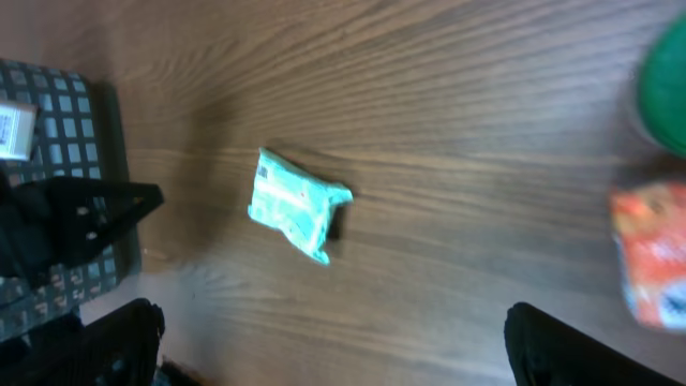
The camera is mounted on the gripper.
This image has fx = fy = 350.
Distance the end effector must still advance to draw level with the green-lidded jar? About 2.4 inches along the axis.
Distance the end effector must still advance to draw level with the green packet? About 8.7 inches along the axis.
I'm aiming for the green packet: left or right from here? The answer is left.
sideways and vertical correction to aim the gripper at the green-lidded jar? Shift 4.7 inches right and 2.1 inches up.
